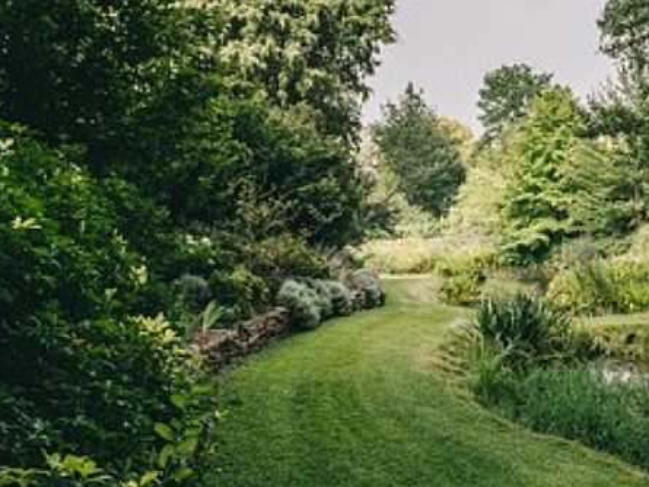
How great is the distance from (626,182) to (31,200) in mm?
15914

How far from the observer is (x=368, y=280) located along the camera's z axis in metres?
13.3

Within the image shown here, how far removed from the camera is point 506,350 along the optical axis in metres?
7.20

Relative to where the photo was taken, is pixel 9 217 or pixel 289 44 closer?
pixel 9 217

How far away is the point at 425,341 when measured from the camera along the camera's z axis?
886 centimetres

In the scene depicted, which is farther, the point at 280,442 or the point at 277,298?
the point at 277,298

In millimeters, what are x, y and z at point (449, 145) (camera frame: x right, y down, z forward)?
(10636, -8221, 53560)

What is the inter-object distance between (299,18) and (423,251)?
33.4ft

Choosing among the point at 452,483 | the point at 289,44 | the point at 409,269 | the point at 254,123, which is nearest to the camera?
the point at 452,483

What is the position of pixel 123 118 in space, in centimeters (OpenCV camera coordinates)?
(-160, -101, 542)

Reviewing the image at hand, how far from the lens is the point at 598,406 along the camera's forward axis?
5370 mm

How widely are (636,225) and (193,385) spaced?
1604cm

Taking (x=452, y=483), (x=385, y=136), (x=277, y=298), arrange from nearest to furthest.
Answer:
(x=452, y=483)
(x=277, y=298)
(x=385, y=136)

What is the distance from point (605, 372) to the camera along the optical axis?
6604 mm

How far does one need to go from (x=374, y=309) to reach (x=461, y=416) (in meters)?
6.87

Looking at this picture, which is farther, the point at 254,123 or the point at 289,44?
the point at 289,44

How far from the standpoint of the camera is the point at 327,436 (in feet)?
16.8

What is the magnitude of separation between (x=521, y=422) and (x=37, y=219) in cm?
463

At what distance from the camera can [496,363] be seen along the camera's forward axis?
265 inches

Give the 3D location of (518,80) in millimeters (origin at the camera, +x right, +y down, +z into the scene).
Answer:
(18533, -15409, 60079)

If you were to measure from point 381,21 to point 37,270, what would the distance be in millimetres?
21022

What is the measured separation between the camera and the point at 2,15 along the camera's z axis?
15.5 feet

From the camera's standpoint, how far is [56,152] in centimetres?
396
